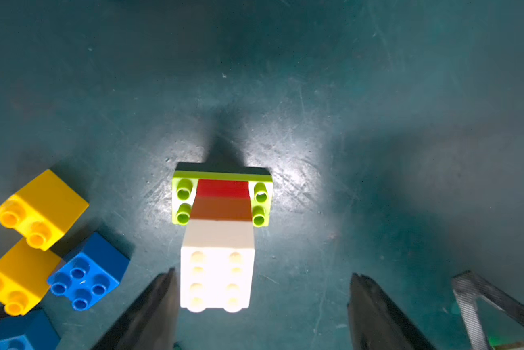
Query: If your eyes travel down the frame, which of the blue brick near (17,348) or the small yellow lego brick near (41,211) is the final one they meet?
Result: the blue brick
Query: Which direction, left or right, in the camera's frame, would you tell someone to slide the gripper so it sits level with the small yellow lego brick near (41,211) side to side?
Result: left
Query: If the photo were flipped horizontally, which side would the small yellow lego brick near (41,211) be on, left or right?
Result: right
